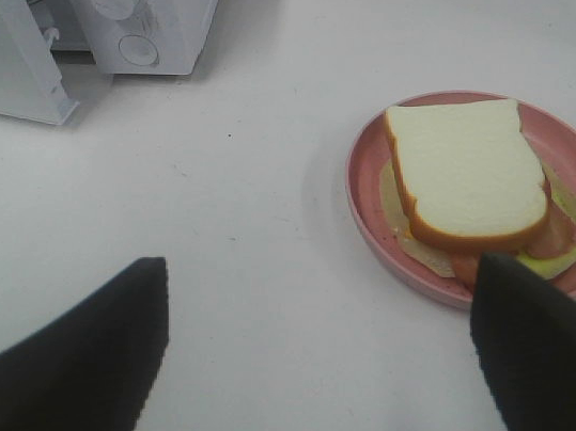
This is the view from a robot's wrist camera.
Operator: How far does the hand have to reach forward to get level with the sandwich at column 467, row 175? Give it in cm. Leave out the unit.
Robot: 25.1
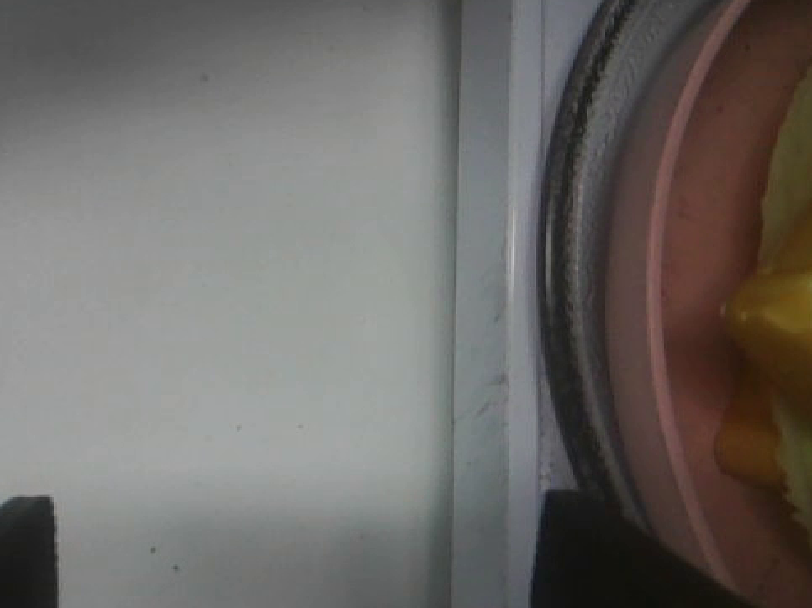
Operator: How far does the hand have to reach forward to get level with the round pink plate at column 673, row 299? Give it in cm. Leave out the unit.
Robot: 9.1
